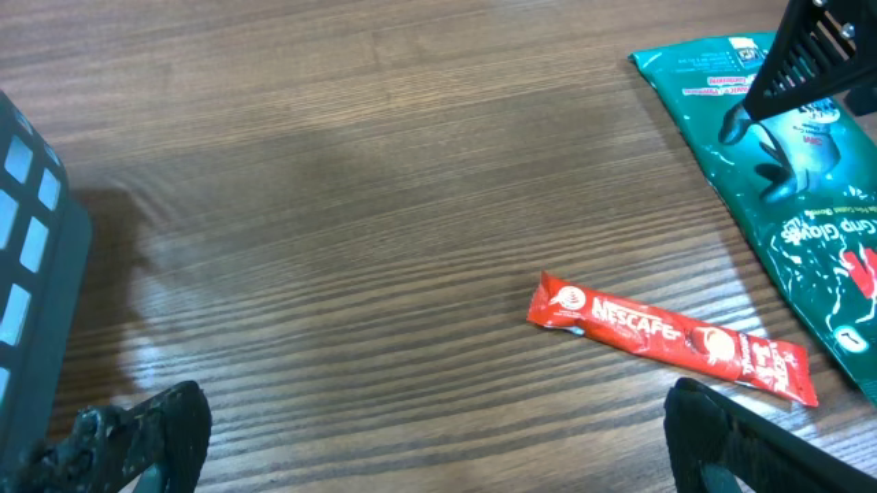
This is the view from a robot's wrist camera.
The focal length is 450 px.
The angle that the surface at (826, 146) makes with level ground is 6°.
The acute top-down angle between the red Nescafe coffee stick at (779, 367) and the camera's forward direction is 75°.
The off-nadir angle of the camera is 29°.
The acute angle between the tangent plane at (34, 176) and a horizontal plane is 85°.
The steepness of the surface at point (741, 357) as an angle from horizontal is 5°.
